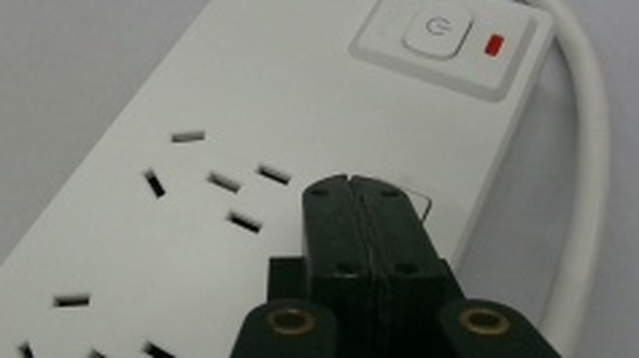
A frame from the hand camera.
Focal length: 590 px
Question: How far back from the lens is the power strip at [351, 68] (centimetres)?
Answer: 14 cm

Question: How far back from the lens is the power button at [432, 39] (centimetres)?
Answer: 14 cm

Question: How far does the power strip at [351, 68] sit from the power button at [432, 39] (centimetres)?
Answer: 2 cm

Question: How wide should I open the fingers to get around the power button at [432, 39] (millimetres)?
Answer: 13 mm

